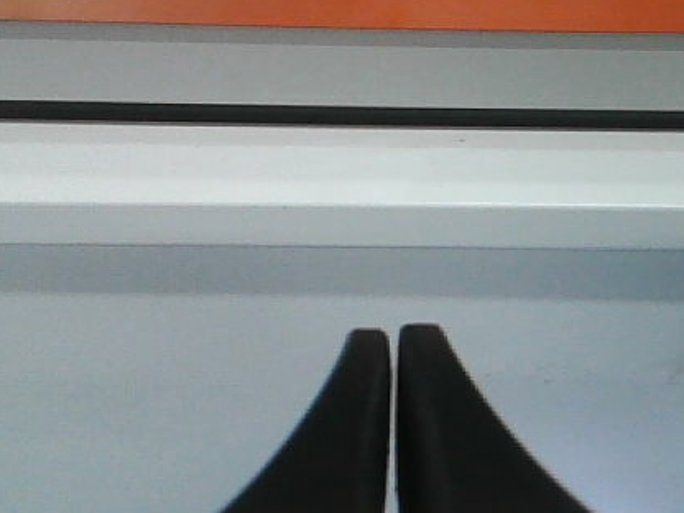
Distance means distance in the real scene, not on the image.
The vector from point 351,254 to point 181,102 has a length of 10.1 centimetres.
The straight-line distance between point 7,332 and point 628,438 is 28.0 centimetres.
The range from the camera to point 540,499 is 7.5 centimetres.
The distance of point 563,285 from point 540,499 is about 27.3 centimetres.
